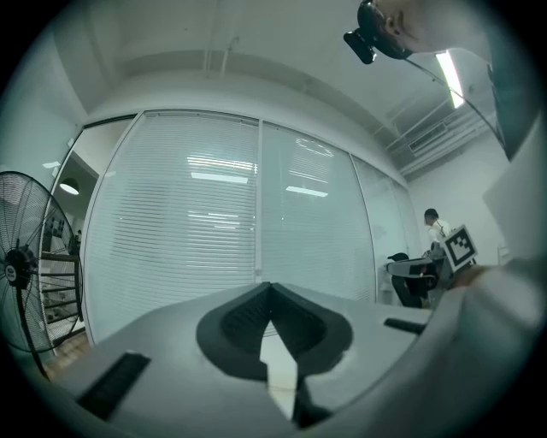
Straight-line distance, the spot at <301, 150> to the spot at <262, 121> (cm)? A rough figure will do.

A string stretched from the spot at <301, 150> to the spot at <262, 121> would measure 42 cm.

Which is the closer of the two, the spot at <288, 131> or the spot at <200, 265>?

Weighing the spot at <288, 131> against the spot at <200, 265> for camera distance, the nearer is the spot at <200, 265>.

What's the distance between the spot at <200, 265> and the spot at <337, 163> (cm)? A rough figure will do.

The straight-line distance between the spot at <200, 265> and the spot at <337, 163> is 140 cm.

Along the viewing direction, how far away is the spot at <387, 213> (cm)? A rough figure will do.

The range from the camera to the spot at <387, 213> is 133 cm.

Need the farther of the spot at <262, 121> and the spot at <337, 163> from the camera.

Between the spot at <262, 121> and the spot at <337, 163>, the greater distance from the camera belongs to the spot at <337, 163>.

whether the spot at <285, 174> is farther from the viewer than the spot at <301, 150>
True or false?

False

